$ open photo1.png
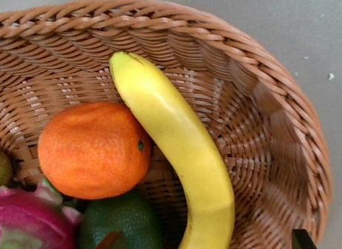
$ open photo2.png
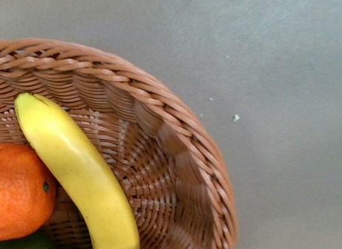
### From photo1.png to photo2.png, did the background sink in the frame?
yes

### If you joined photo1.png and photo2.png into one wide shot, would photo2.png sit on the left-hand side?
no

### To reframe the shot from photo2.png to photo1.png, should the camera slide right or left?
left

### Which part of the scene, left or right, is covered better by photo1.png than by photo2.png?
left

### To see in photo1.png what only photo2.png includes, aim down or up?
up

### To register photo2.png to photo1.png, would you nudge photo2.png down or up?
up

